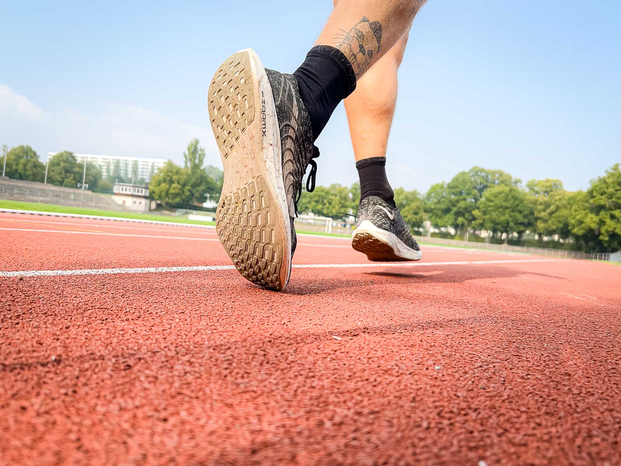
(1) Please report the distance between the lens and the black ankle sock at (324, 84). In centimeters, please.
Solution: Along the camera's viewing axis, the black ankle sock at (324, 84) is 64.9 cm out.
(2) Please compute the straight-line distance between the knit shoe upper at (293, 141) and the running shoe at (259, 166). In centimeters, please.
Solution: As the crow flies, the knit shoe upper at (293, 141) to the running shoe at (259, 166) is 7.5 cm.
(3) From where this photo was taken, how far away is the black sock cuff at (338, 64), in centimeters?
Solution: From the lens, the black sock cuff at (338, 64) is about 65.1 cm away.
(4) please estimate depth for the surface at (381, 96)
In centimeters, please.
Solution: The z-distance from the camera to the surface at (381, 96) is 96.9 cm.
